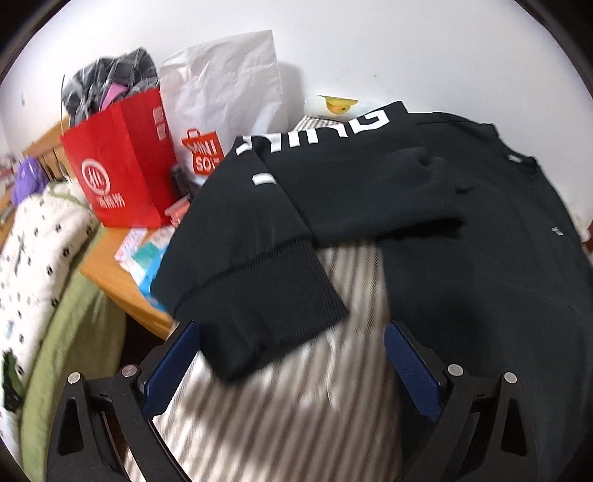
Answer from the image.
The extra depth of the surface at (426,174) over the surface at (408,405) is nine centimetres.
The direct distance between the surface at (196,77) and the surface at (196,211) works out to twenty-four centimetres.
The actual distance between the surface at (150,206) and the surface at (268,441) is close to forty-one centimetres.
